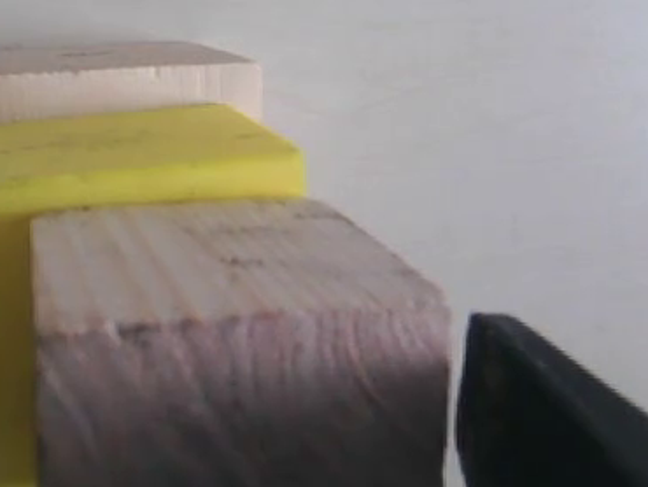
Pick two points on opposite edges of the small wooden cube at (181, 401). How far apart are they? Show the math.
Actual size: about 5.1 cm
Opposite edges: (37, 401), (447, 401)
Apparent size = 447 - 37 = 410 px
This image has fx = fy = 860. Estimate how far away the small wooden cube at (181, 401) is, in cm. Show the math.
Depth = focal length * actual size / apparent size = 860 * 5.1 / 410 = 10.7 cm
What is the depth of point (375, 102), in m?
0.304
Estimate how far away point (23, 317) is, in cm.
14.6
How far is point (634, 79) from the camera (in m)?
0.326
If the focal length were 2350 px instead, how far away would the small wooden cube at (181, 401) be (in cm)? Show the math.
Depth = focal length * actual size / apparent size = 2350 * 5.1 / 410 = 29.2 cm
